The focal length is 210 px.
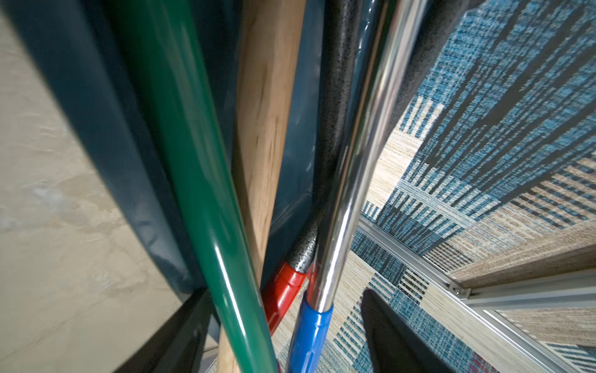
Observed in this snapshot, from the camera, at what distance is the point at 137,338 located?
0.669 feet

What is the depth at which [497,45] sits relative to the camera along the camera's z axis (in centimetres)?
22.0

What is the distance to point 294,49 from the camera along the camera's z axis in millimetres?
98

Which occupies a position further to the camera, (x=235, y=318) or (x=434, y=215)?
(x=434, y=215)

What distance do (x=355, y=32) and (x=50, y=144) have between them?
15.7 cm

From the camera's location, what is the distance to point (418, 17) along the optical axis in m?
0.093

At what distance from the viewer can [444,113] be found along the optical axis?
29.9 cm

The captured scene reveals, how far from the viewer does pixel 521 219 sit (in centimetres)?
32.4

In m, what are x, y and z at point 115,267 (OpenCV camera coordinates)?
(-0.121, 0.057, 0.146)

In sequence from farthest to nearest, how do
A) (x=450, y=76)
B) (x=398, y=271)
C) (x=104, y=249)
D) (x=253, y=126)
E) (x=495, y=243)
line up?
(x=398, y=271), (x=495, y=243), (x=450, y=76), (x=104, y=249), (x=253, y=126)

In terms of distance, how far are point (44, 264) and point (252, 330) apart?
116 mm

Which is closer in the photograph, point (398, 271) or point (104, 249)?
point (104, 249)

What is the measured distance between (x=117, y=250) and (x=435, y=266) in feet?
2.238

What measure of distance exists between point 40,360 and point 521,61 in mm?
471

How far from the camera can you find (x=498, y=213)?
342 mm

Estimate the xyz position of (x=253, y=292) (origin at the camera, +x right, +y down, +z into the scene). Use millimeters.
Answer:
(-18, 52, 104)

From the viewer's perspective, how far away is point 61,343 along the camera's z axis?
143 millimetres
